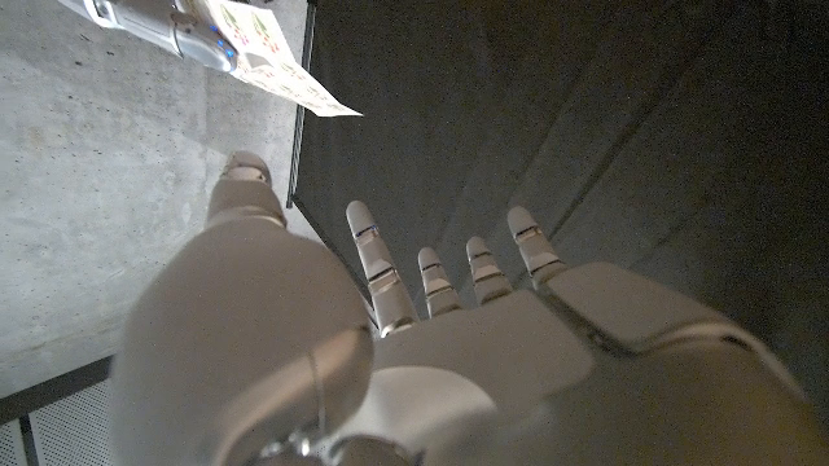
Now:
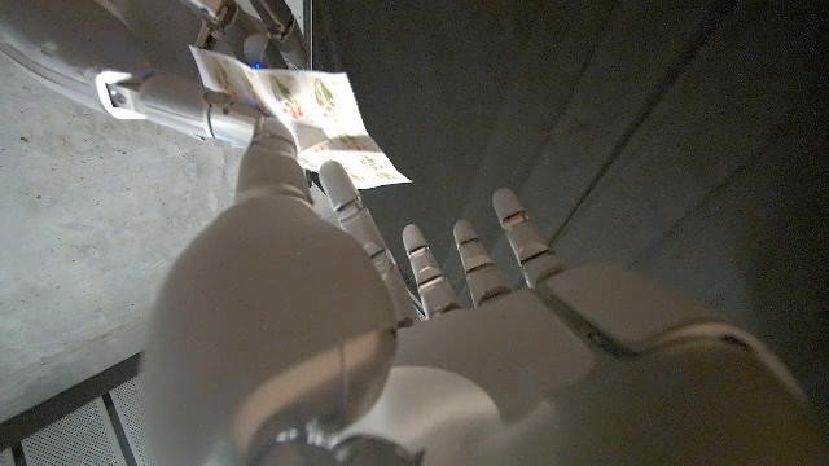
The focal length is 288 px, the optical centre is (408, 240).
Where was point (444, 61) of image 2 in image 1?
[430, 105]
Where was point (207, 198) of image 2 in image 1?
[181, 209]
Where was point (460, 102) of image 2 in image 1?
[442, 143]
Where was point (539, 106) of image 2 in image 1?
[511, 154]
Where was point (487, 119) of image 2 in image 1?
[465, 161]
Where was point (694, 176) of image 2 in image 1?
[642, 228]
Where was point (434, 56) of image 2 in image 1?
[421, 100]
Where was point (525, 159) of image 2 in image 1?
[497, 200]
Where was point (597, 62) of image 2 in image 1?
[561, 122]
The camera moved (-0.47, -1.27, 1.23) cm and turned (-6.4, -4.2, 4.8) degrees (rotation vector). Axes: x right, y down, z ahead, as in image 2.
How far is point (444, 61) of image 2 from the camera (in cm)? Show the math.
Match in image 1: (430, 105)
Lens distortion: small, but non-square pixels can throw off triangulation
Estimated depth ≈ 50.4 cm
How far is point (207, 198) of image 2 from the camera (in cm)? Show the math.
Match in image 1: (181, 209)
Lens distortion: small
Without the rotation = (181, 209) rotated by (6.4, 4.2, -4.8) degrees = (208, 196)
Disparity in y = 196 − 198 = -2 px, too small to triangulate
Estimated depth ≈ 92.5 cm
